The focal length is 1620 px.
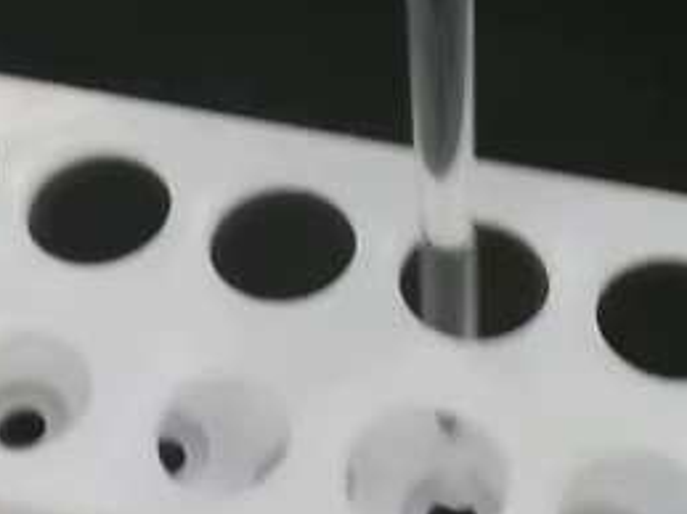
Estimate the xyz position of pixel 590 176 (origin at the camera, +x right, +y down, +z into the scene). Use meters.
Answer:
(0.054, -0.018, 0.354)

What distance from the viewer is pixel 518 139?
36.0 cm

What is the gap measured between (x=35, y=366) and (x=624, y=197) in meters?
0.13

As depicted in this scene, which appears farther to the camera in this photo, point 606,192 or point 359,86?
point 359,86

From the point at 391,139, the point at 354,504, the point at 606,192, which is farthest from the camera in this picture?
the point at 391,139

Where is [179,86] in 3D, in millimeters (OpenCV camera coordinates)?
(-38, -39, 369)

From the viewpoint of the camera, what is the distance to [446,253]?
0.723 ft

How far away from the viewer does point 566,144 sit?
359 millimetres

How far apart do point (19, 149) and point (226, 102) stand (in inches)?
4.82

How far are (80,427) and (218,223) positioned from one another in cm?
3.8

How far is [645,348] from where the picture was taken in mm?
332

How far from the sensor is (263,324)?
0.23m

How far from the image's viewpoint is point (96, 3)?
38.3 cm

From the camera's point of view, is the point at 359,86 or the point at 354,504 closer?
the point at 354,504

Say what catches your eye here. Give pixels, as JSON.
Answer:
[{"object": "white test tube rack", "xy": [258, 488]}]

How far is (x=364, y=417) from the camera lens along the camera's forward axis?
22.0 centimetres

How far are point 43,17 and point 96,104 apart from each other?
0.14 meters

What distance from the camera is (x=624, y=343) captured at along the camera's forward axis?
13.08 inches
